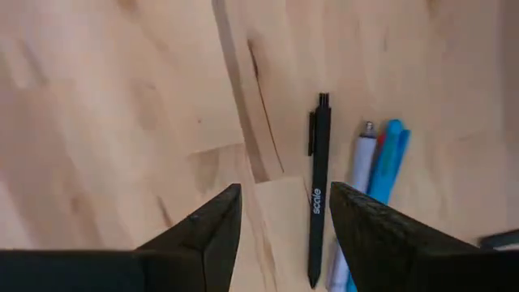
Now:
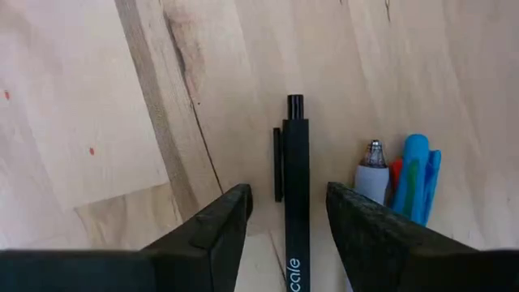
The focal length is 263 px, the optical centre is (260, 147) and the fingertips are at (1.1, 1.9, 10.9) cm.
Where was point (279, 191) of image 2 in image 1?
[310, 150]
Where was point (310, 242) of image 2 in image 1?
[327, 181]
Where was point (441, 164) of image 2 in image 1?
[409, 138]
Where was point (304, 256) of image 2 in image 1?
[323, 189]
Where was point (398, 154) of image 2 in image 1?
[383, 130]
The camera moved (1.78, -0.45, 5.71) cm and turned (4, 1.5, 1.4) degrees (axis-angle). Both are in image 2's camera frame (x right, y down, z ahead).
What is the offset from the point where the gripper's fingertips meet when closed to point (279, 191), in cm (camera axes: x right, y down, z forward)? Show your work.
In image 1: (310, 150)
Lens distortion: small
Corrected for the turn = (310, 150) rotated by (-4, -1.5, -1.4) degrees = (303, 167)
Disparity in x = 303 − 279 = 24 px
Pixels from centre = 303 − 260 = 43 px
Depth = (focal length × move right − pixels from centre × move ahead) ÷ disparity = (263 × 1.78 − 43 × 5.71) ÷ 24 = (468.14 − 245.53) ÷ 24 = 222.61 ÷ 24 = 9.3 cm
Right of the camera = (x − centre x) × depth ÷ focal length = (279 − 260) × 9.3 ÷ 263 = 0.7 cm
Down from the camera = (y − centre y) × depth ÷ focal length = (191 − 147) × 9.3 ÷ 263 = 1.6 cm
From the fingertips = (right, down, depth) − fingertips = (0.7, 1.6, 9.3) − (1.1, 1.9, 10.9) = (-0.4, -0.3, -1.6) cm
Between the fingers? yes
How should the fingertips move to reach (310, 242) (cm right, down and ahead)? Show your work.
In image 1: (327, 181)
Lens distortion: small
Corrected for the turn = (327, 181) rotated by (-4, -1.5, -1.4) degrees = (321, 198)
Disparity in y = 198 − 242 = -44 px
Pixels from centre = 198 − 147 = 51 px
Depth = (focal length × move down − pixels from centre × move ahead) ÷ disparity = (263 × (-0.45) − 51 × 5.71) ÷ (-44) = (-118.35 − 291.21) ÷ (-44) = -409.56 ÷ (-44) = 9.3 cm
Right of the camera = (x − centre x) × depth ÷ focal length = (310 − 260) × 9.3 ÷ 263 = 1.8 cm
Down from the camera = (y − centre y) × depth ÷ focal length = (242 − 147) × 9.3 ÷ 263 = 3.4 cm
From the fingertips = (right, down, depth) − fingertips = (1.8, 3.4, 9.3) − (1.1, 1.9, 10.9) = (0.7, 1.5, -1.6) cm
Between the fingers? yes
